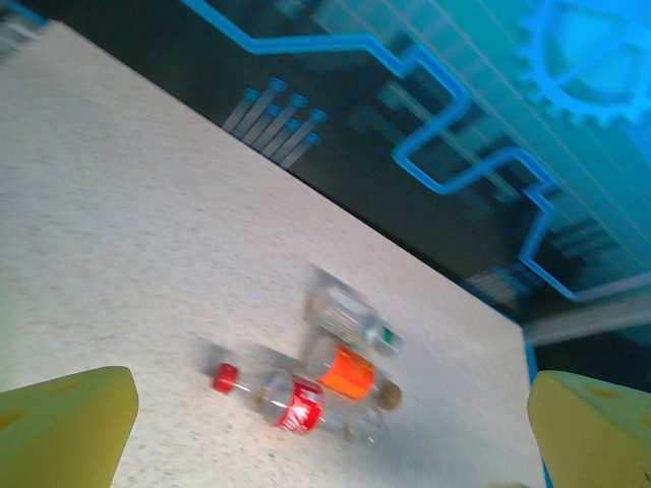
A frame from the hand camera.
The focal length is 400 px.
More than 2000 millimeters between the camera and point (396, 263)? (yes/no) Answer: no
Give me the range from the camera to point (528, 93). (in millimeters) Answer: 516 millimeters
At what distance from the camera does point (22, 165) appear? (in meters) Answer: 0.420 meters
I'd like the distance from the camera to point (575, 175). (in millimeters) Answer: 614 millimeters
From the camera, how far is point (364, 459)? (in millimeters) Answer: 544 millimeters
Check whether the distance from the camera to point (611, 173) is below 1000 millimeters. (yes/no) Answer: yes
